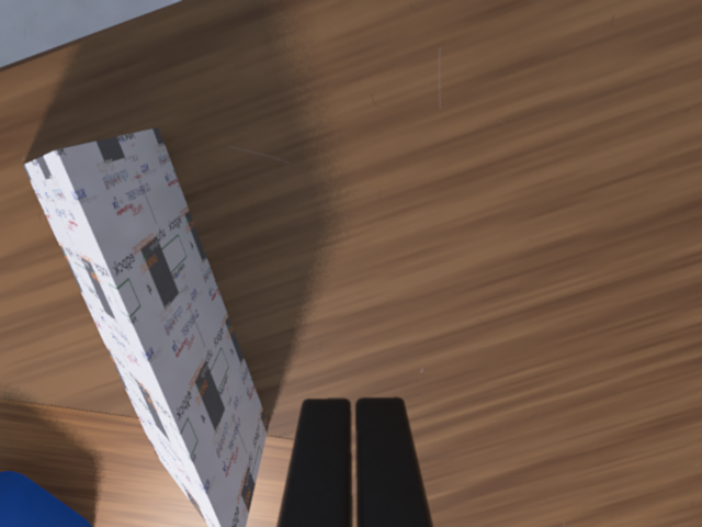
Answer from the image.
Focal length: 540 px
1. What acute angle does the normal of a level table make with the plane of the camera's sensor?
72 degrees
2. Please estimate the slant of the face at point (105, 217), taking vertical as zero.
0 degrees
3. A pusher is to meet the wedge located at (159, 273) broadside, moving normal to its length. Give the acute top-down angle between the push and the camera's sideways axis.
13 degrees
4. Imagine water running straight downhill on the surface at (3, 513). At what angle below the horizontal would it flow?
90 degrees
